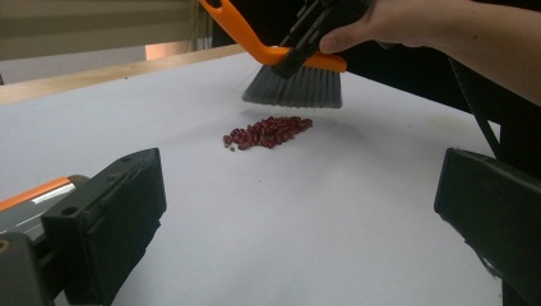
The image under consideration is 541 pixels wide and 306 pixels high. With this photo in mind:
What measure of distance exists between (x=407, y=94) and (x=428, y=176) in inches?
11.49

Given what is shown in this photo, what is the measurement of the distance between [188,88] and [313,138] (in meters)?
0.21

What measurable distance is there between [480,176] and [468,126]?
49.1 cm

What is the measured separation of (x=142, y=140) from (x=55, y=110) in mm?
119

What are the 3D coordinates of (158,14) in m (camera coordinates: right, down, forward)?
(-0.621, -0.771, 1.531)

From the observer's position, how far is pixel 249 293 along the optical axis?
18.2 centimetres

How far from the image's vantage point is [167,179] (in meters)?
0.26

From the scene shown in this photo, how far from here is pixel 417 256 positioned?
0.23 m

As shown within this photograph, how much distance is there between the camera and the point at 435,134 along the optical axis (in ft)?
1.40

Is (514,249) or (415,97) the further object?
(415,97)

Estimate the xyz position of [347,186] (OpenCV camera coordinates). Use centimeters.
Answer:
(8.1, 3.5, 29.0)

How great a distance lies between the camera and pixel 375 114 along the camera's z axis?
45.5cm

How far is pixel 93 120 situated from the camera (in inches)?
12.35

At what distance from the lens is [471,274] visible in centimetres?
22.1

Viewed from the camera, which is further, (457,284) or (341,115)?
(341,115)

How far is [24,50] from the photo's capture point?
3.902 feet

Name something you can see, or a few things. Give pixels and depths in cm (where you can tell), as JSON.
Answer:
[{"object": "beans", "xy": [268, 130], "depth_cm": 34.9}, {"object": "grey bristles", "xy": [296, 88]}]
